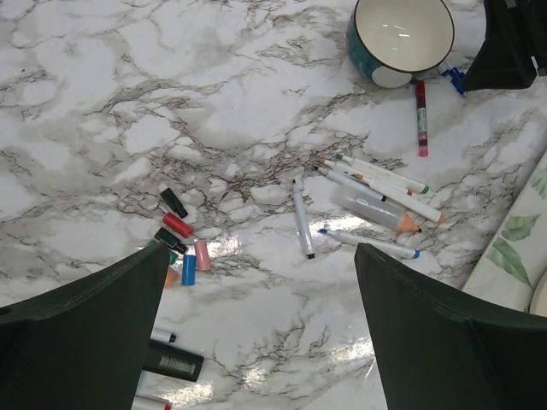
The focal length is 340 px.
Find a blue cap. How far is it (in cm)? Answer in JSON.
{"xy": [189, 262], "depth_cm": 33.6}
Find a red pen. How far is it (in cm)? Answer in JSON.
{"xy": [420, 85], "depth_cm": 40.5}
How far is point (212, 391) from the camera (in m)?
0.325
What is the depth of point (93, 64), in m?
0.370
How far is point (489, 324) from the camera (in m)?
0.061
